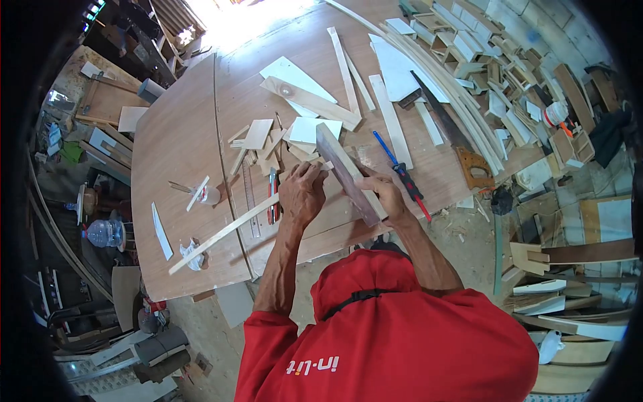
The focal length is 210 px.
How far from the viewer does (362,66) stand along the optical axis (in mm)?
627

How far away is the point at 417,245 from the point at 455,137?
41.4 centimetres

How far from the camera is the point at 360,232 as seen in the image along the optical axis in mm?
583

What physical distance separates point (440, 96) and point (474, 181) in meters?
0.307

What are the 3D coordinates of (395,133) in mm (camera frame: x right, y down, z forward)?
(191, -227, 584)

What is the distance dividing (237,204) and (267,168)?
0.554 ft

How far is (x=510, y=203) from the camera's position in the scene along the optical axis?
1155 millimetres

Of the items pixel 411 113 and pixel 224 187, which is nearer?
pixel 411 113

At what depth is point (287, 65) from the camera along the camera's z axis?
2.174ft

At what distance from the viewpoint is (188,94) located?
2.568 ft

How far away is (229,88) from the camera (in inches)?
28.44

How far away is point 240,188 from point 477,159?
0.789 metres

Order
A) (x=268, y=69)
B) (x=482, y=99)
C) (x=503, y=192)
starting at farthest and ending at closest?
(x=503, y=192) > (x=268, y=69) > (x=482, y=99)

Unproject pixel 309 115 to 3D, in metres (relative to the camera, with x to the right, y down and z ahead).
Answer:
(-0.076, -0.298, 0.618)

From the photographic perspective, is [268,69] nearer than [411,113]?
No

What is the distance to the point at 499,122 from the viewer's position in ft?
1.698

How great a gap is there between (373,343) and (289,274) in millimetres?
214

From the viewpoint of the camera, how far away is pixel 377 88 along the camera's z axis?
1.997ft

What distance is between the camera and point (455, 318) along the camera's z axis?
20.8 centimetres

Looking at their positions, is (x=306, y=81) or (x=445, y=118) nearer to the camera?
(x=445, y=118)

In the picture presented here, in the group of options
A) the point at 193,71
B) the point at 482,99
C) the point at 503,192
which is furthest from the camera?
the point at 503,192

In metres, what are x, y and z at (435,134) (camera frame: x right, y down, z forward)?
(0.324, -0.231, 0.562)

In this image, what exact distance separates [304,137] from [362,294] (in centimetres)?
47.8
